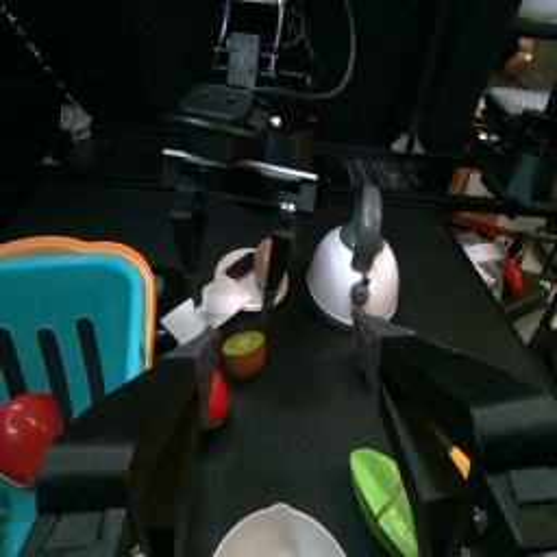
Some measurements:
Find the white bowl and give the pixel. -> <283, 529>
Give me the depth of the surface at <249, 357>. Tell me briefly. -> Around 398 millimeters.
